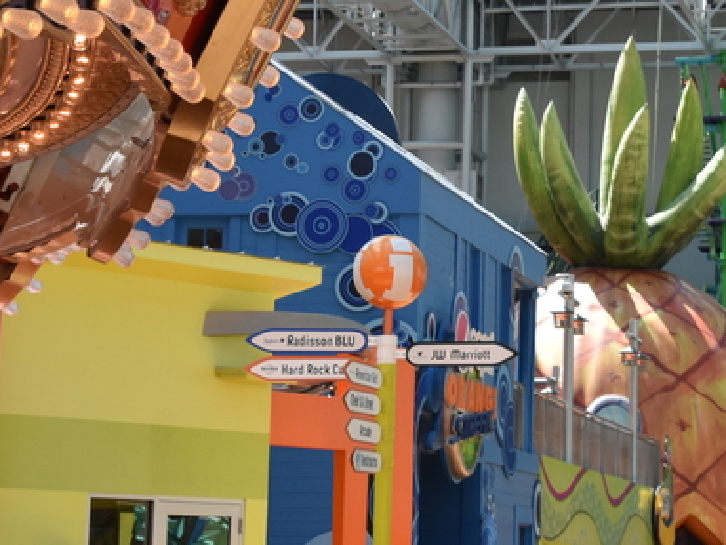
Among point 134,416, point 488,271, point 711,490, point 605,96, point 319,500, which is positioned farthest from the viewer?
point 605,96

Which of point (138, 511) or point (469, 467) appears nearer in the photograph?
point (138, 511)

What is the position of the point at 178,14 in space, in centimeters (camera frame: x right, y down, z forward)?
(-45, -63, 456)

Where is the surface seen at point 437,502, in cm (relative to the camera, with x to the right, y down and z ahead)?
(79, 242, 2000)

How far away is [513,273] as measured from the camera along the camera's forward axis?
23.0 metres

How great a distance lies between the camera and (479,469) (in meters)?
20.0

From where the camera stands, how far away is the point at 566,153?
2918 cm

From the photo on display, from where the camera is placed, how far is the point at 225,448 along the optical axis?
1318cm

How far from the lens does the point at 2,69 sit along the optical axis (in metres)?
5.12

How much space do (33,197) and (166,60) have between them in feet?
6.29

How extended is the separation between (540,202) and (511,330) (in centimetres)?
642

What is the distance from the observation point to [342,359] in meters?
12.2

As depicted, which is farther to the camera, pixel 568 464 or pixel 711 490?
pixel 711 490

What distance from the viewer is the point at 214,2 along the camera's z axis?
15.6 ft

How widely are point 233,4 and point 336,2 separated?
2749cm

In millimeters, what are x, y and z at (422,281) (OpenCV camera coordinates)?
(501, 71, 15903)

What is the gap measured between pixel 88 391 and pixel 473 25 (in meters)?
24.9

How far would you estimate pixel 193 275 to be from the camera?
12908mm

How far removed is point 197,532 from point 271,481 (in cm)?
614

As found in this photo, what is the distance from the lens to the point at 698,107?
98.5 feet

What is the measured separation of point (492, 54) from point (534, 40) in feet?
15.8

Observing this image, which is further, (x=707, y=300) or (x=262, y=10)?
(x=707, y=300)

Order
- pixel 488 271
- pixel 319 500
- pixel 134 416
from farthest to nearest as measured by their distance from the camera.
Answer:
1. pixel 488 271
2. pixel 319 500
3. pixel 134 416
